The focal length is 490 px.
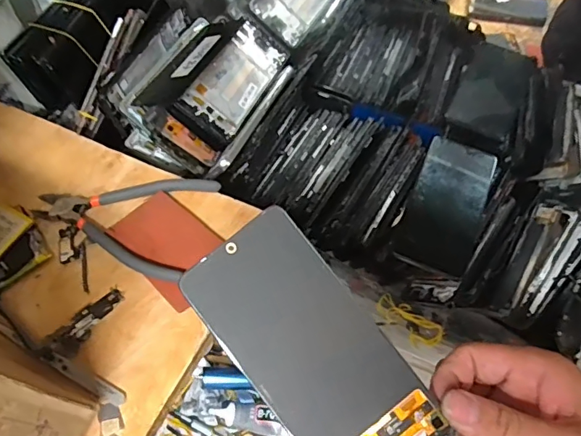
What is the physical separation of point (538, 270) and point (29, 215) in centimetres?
48.9

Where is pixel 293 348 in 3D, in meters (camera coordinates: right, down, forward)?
(0.002, 0.072, 0.267)

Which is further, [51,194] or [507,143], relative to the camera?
[507,143]

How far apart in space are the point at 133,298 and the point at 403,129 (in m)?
0.35

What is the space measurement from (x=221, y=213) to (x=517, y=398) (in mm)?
253

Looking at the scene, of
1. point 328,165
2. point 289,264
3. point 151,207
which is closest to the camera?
point 289,264

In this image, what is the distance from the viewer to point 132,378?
0.34 metres

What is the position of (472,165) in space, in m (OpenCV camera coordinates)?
(0.235, -0.068, 0.625)

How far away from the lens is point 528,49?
1.04 m

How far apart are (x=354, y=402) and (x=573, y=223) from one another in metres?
0.39

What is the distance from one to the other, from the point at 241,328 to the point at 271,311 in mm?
19

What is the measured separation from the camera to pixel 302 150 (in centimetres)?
56.6

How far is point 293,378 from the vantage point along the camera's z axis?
26.4cm

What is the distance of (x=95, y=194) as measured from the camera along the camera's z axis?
0.42m

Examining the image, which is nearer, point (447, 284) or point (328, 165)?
point (447, 284)

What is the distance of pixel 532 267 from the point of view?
506mm

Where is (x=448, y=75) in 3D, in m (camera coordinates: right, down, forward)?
(0.204, -0.185, 0.627)

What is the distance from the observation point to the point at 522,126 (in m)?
0.59

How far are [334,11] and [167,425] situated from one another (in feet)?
1.94

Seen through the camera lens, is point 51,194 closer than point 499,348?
No

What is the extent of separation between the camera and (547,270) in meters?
0.51

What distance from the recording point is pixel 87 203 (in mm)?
404

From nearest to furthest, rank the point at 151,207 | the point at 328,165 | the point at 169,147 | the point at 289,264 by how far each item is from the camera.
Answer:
the point at 289,264 → the point at 151,207 → the point at 169,147 → the point at 328,165
